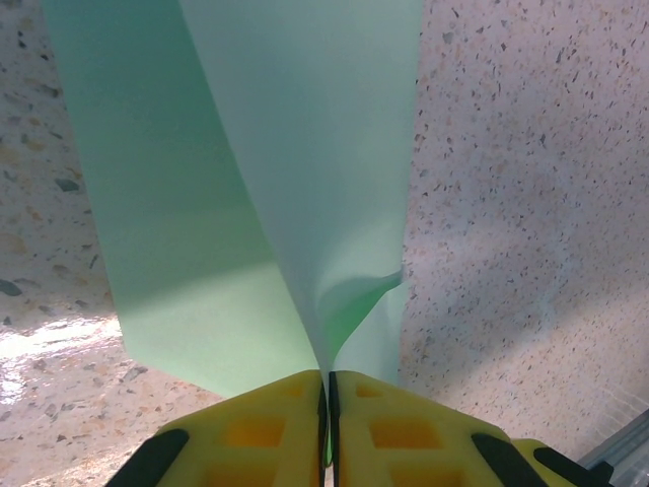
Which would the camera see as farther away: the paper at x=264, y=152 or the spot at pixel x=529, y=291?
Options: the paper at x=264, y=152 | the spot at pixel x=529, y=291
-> the spot at pixel x=529, y=291
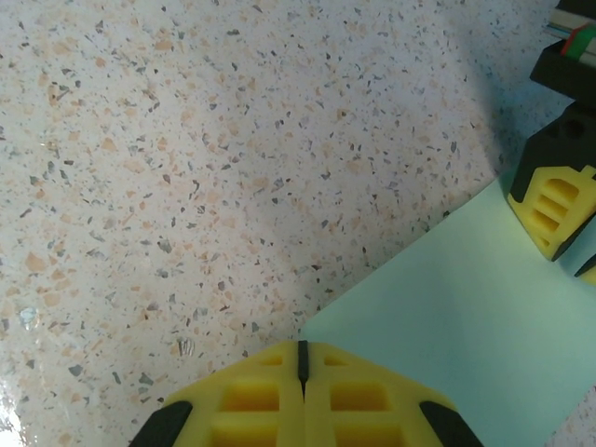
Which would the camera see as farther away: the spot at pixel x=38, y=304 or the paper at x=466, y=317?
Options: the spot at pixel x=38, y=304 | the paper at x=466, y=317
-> the paper at x=466, y=317
